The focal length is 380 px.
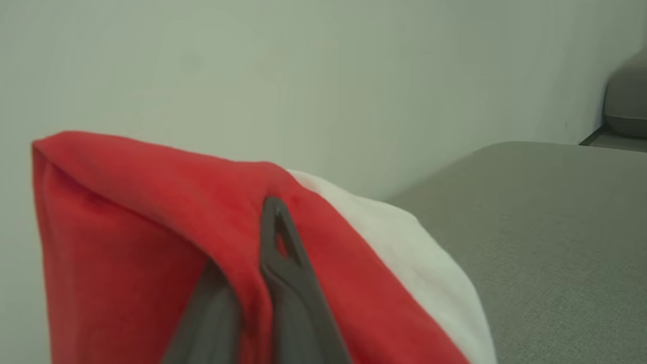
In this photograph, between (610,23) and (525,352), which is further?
(610,23)

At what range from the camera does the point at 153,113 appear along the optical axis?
429 mm

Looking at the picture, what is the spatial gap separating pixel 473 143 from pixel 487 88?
120 mm

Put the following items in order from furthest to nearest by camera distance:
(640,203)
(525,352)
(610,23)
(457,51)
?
1. (610,23)
2. (457,51)
3. (640,203)
4. (525,352)

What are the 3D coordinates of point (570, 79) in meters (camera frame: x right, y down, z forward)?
(0.697, -0.291, 1.184)

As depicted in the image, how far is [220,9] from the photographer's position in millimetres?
456

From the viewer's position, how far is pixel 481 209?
596 mm

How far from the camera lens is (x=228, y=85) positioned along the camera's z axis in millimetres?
483

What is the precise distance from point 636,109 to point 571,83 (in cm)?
54.0

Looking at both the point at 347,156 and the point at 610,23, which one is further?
the point at 610,23

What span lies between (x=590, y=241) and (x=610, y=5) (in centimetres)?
111.9

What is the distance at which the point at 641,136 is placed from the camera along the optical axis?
5.034ft

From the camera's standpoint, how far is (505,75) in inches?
36.12

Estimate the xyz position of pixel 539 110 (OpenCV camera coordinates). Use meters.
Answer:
(0.560, -0.186, 1.084)

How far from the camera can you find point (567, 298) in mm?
399

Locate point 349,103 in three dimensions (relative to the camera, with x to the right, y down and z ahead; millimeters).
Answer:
(38, -124, 626)

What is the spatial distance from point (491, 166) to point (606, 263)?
33.4 centimetres

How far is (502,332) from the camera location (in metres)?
0.362

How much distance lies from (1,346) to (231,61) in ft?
1.407

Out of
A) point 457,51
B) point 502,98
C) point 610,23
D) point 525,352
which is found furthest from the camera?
point 610,23

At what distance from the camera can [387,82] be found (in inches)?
26.48

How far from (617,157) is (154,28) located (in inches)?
29.94

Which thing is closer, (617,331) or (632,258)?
(617,331)
